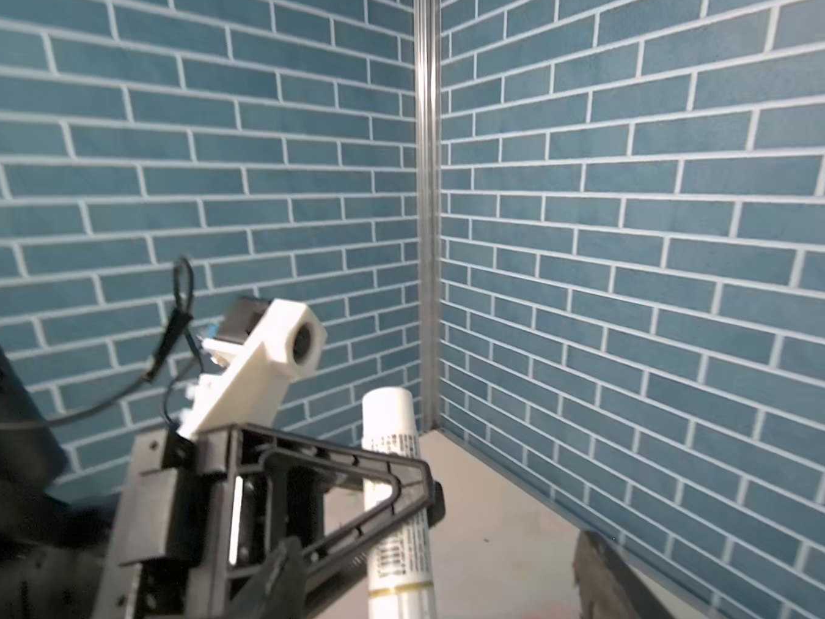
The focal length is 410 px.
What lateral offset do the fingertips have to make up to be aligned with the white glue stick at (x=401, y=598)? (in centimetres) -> Left by 1.0 cm.
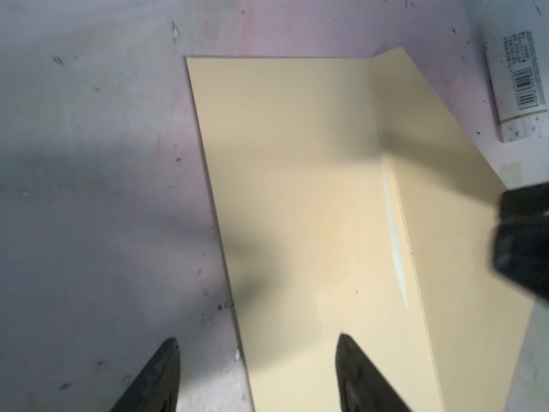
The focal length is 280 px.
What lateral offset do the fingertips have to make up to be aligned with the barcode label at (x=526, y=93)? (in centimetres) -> Right by 19.0 cm.
